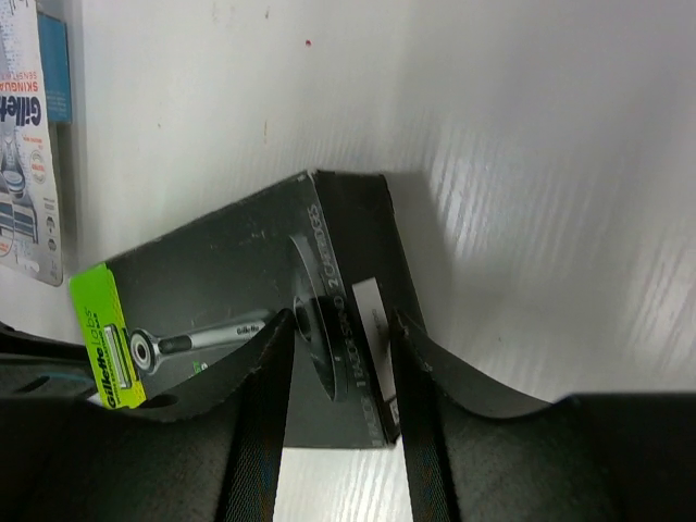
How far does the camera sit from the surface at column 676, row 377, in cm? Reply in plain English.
Looks like 13.9 centimetres.
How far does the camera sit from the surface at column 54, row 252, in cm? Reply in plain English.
Looks like 30.7 centimetres.
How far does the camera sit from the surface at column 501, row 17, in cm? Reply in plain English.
Looks like 15.0 centimetres.
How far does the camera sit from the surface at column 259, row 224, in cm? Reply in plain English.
Looks like 15.3 centimetres.
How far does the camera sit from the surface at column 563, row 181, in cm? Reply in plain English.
Looks like 14.8 centimetres.
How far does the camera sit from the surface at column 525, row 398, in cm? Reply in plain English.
Looks like 7.5 centimetres.
